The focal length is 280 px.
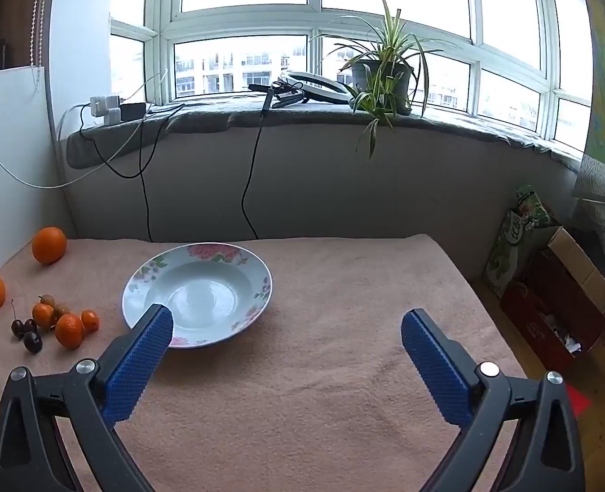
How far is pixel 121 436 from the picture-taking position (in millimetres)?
157

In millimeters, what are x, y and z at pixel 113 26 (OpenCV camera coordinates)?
(-625, -733, 537)

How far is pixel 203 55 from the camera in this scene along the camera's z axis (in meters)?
0.993

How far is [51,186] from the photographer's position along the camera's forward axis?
44.8 centimetres

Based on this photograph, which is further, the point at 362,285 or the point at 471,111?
the point at 471,111

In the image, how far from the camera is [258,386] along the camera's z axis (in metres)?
0.227

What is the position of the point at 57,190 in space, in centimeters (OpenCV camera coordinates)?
(-60.2, -12.7, 47.3)

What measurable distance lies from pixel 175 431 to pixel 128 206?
50.9cm

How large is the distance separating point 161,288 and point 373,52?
56.8cm

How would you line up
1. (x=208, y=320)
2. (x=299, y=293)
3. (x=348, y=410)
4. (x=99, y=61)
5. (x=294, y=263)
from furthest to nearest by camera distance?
(x=99, y=61) → (x=294, y=263) → (x=299, y=293) → (x=208, y=320) → (x=348, y=410)

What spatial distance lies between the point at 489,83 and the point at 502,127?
0.838ft

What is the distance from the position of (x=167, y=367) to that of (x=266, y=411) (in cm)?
10.8

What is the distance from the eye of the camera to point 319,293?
0.339 m

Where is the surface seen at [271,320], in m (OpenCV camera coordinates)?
(-0.033, 0.083, 0.300)

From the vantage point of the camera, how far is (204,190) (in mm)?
520

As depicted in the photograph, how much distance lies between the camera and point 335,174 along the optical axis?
533 millimetres

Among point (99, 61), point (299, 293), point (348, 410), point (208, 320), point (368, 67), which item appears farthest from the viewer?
point (99, 61)

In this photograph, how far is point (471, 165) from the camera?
545 millimetres

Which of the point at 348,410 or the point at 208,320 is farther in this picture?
the point at 208,320

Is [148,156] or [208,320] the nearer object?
[208,320]

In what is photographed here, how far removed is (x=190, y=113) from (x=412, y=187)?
0.486m

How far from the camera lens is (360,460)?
165 mm

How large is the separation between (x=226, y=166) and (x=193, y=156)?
69mm
